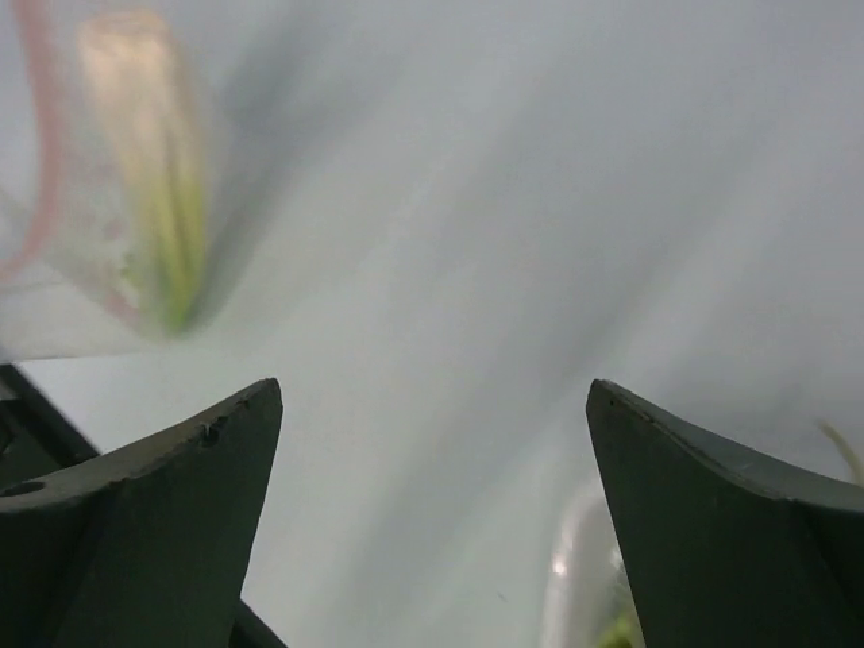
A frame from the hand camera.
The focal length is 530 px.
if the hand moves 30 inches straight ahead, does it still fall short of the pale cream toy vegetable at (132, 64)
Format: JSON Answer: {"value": false}
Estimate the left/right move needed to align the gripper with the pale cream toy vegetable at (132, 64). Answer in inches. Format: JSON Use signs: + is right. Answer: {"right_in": -9.2}
